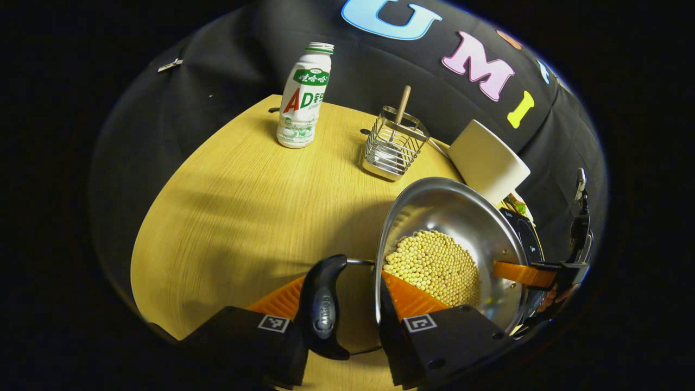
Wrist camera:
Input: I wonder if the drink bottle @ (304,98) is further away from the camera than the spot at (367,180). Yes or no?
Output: No.
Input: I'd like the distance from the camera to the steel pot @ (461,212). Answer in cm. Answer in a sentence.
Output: From the lens, the steel pot @ (461,212) is about 22.1 centimetres away.
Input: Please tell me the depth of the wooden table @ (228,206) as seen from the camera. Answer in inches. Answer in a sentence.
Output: The wooden table @ (228,206) has a depth from the camera of 6.4 inches.
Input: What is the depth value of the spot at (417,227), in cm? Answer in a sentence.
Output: The range from the camera to the spot at (417,227) is 22.0 centimetres.
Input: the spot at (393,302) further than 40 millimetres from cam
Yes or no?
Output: Yes.
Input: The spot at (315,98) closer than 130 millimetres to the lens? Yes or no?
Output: No.
